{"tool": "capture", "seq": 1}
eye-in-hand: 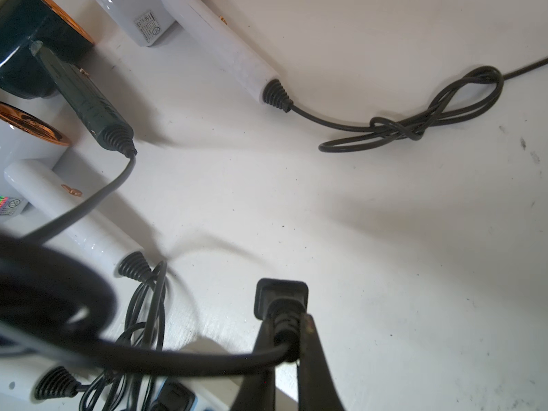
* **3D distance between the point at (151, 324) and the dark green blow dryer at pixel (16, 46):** 31.6 cm
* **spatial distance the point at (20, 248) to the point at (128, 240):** 18.9 cm
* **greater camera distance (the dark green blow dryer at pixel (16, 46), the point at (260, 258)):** The dark green blow dryer at pixel (16, 46)
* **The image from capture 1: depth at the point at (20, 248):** 5.9 cm
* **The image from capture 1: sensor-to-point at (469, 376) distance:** 17.1 cm
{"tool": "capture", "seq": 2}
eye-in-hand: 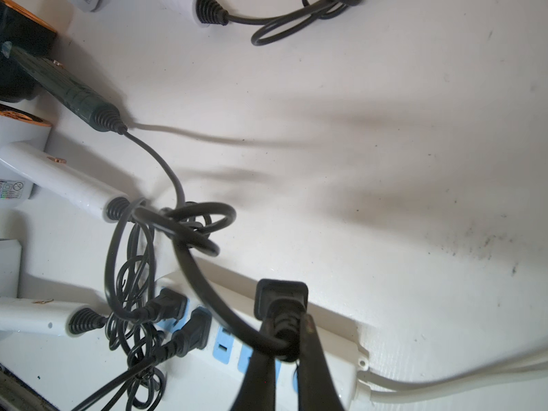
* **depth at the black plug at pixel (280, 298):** 10.0 cm
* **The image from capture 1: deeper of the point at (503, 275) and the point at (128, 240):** The point at (128, 240)
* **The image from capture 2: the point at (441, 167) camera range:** 16.7 cm
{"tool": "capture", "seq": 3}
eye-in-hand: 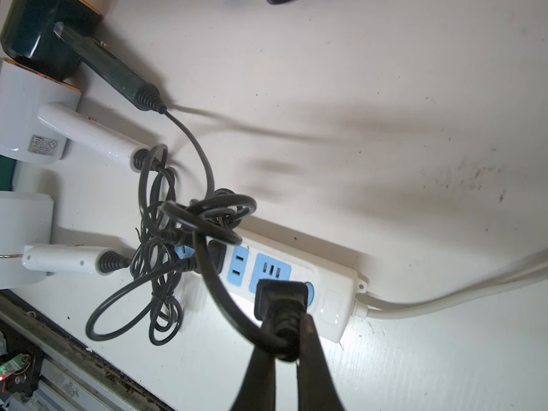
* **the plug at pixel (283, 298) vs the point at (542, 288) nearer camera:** The plug at pixel (283, 298)
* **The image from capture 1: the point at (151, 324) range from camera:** 22.0 cm
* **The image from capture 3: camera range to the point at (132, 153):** 25.9 cm
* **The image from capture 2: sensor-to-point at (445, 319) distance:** 16.3 cm
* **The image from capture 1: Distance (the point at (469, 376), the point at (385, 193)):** 14.4 cm
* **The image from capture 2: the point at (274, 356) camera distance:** 7.6 cm
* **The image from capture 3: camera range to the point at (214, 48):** 26.0 cm
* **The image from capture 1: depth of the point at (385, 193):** 20.6 cm
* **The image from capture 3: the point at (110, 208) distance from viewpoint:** 31.0 cm
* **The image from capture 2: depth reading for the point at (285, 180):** 20.4 cm
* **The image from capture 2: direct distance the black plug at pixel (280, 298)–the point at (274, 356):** 2.5 cm
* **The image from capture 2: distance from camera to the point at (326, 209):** 19.2 cm
